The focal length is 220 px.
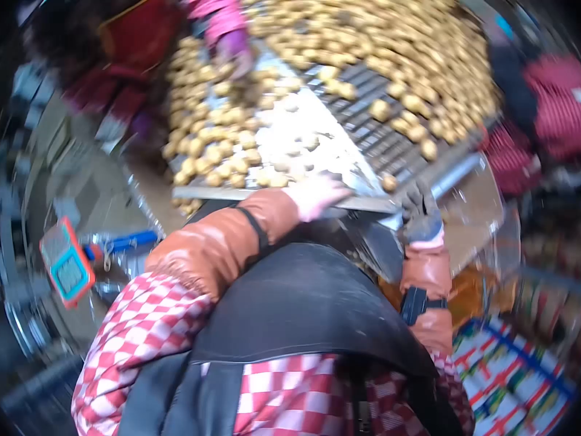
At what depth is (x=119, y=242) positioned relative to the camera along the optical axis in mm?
677

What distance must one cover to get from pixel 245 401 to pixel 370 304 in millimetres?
174

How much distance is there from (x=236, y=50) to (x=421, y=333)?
2.215 ft

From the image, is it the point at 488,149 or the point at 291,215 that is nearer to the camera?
the point at 291,215

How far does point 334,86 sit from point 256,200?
14.82 inches

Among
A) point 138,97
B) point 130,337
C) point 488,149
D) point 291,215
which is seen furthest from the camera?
point 488,149

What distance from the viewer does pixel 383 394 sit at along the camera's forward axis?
0.119 m

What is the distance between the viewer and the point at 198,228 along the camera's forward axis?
31.4cm

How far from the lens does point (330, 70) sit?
19.84 inches

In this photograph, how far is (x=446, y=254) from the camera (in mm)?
352

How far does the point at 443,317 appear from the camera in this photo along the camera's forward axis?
31.7cm

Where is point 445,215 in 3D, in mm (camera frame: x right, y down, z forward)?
(604, -9, 717)

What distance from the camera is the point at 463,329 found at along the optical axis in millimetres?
1193

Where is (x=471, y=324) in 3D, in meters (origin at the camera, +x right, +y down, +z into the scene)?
(1.469, 0.858, 1.204)

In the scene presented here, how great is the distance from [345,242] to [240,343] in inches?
49.06

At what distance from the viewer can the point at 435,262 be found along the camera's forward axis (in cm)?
34.9

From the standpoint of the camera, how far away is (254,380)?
0.407ft

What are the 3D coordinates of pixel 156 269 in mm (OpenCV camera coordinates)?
(-164, 63, 233)

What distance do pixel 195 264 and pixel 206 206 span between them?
0.445 metres

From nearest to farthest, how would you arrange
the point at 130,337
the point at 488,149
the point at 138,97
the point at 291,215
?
1. the point at 130,337
2. the point at 291,215
3. the point at 138,97
4. the point at 488,149

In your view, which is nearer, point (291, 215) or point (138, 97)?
point (291, 215)

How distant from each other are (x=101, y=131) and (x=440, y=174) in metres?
1.981
